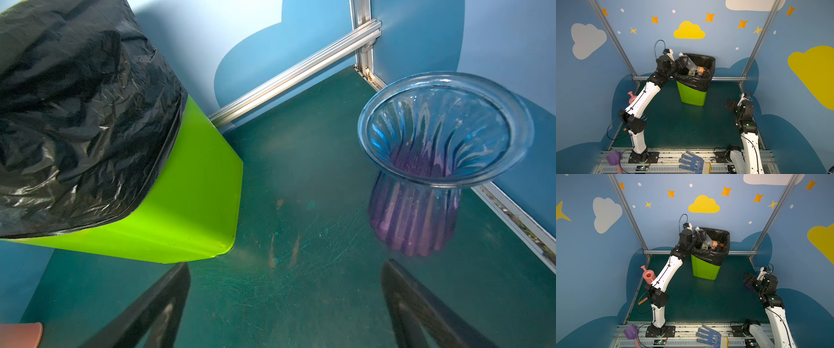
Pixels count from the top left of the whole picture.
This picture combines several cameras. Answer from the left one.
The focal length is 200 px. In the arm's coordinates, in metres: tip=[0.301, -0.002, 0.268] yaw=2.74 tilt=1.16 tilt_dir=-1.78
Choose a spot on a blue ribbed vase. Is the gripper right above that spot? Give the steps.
Blue ribbed vase: pixel (415, 217)
Going straight down, the gripper lands at: (347, 302)
Error right in the picture ≈ 0.095 m
Error up in the picture ≈ 0.060 m
Picture right, in the arm's axes = (cos(yaw), sin(yaw)) = (cos(2.74), sin(2.74)) = (-0.920, 0.391)
Picture up, in the arm's axes = (-sin(yaw), cos(yaw)) = (-0.391, -0.920)
Move = error right * picture right + error up * picture up = 0.095 * (-0.920, 0.391) + 0.060 * (-0.391, -0.920) = (-0.111, -0.018) m
Target = tip + move = (0.301, -0.002) + (-0.111, -0.018) = (0.190, -0.020) m
Length of the move = sqrt((-0.111)^2 + (-0.018)^2) = 0.112 m
Lined up (within 0.02 m)? 0.112 >= 0.02, so no
